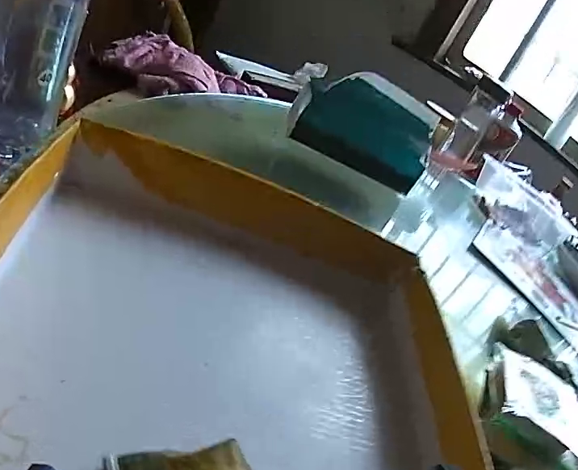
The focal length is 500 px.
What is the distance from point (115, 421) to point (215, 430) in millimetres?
41

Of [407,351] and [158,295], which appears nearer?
[158,295]

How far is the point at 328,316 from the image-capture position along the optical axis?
27.7 centimetres

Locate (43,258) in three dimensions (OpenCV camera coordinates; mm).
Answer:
(-113, 7, 210)

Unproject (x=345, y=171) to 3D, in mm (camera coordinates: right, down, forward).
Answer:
(62, -70, 536)

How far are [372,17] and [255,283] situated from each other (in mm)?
1594

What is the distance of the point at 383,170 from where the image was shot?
0.504 metres

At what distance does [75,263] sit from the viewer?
0.219 meters

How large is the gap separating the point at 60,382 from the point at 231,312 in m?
0.097

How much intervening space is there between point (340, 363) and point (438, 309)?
0.218 ft

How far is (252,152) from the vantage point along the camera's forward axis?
18.30 inches

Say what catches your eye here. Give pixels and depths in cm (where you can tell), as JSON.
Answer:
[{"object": "clear jug", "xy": [25, 56]}, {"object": "shallow yellow-walled box", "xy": [263, 194], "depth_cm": 28.9}]

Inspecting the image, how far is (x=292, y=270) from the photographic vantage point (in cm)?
29.5

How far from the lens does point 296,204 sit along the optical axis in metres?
0.294

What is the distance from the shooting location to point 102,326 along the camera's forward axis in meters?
0.198

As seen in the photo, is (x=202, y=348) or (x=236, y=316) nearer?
(x=202, y=348)

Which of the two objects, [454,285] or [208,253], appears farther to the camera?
[454,285]

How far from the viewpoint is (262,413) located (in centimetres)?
20.2
